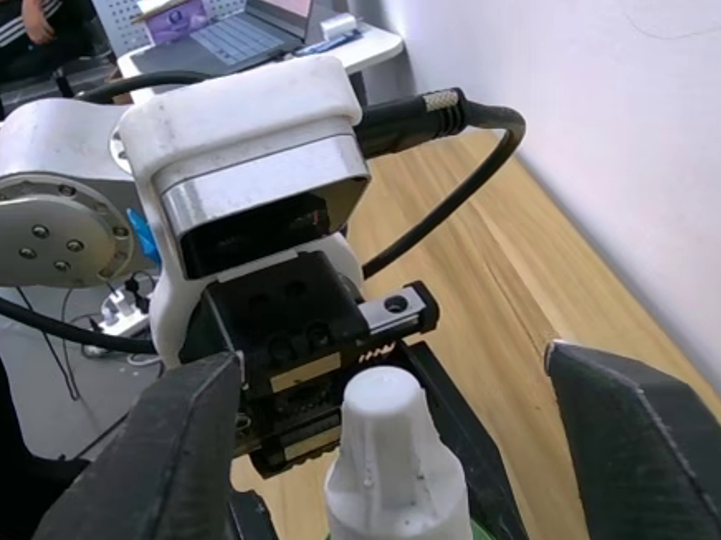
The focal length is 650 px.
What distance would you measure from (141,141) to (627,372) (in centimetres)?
9.5

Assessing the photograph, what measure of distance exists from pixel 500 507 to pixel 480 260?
317 mm

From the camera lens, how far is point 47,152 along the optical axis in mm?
216

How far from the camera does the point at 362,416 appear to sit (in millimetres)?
105

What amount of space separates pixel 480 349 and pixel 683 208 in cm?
14.2

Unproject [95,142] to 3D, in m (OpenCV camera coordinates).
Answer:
(-0.093, -0.044, 0.226)

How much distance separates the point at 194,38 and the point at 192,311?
1.027m

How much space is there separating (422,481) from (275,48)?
3.079 ft

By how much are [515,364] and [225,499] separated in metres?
0.308

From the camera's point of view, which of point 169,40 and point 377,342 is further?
point 169,40

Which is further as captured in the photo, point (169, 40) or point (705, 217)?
point (169, 40)

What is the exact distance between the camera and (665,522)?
0.067 metres

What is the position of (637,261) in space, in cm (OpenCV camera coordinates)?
(18.4, -0.5, 43.3)

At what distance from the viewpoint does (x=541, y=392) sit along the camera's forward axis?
1.149 ft

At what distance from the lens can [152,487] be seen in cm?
6.3

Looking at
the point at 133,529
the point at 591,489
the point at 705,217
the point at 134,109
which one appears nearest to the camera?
the point at 133,529

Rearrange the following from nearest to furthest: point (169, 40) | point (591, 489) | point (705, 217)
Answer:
1. point (591, 489)
2. point (705, 217)
3. point (169, 40)

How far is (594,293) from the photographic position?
0.404 metres

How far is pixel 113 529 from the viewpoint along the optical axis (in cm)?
5.9

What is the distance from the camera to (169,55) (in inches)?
41.79

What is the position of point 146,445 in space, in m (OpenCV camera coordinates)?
(-0.024, 0.019, 0.070)

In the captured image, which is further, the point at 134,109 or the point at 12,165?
the point at 12,165

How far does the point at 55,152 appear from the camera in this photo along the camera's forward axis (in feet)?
0.711
